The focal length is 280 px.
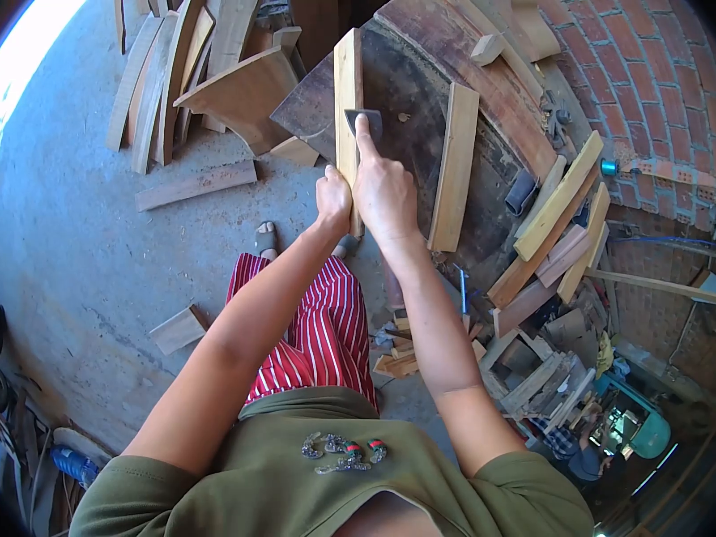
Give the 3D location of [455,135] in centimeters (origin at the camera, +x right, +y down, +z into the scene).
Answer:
(17.3, -23.7, 42.6)

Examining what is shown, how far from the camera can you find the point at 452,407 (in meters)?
0.28

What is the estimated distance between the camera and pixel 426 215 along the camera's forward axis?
48.6 cm

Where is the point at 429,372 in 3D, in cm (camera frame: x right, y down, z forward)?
(8.7, 12.7, 31.2)

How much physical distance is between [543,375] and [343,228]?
1.48m

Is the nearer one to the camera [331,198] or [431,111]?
[331,198]

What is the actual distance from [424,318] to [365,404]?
17.7 cm

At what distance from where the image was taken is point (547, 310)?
67.0 cm

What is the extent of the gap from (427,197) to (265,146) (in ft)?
2.54

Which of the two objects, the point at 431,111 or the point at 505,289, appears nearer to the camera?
the point at 431,111

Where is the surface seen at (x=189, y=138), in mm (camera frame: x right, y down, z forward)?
(-676, -524, 864)

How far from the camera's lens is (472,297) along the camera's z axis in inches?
56.50

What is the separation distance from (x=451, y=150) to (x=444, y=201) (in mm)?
94

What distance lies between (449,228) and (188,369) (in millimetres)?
460

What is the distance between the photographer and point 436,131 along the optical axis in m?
0.44

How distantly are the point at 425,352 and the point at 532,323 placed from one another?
557mm

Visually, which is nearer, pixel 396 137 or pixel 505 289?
pixel 396 137

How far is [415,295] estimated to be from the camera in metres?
0.30

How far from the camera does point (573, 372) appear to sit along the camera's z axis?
3.702 feet

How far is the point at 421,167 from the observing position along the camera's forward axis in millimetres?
455

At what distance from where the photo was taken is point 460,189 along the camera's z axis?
463 mm

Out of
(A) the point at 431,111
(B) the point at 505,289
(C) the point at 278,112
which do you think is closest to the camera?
(C) the point at 278,112

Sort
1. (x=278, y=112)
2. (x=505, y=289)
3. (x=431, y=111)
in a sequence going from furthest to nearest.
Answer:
(x=505, y=289), (x=431, y=111), (x=278, y=112)
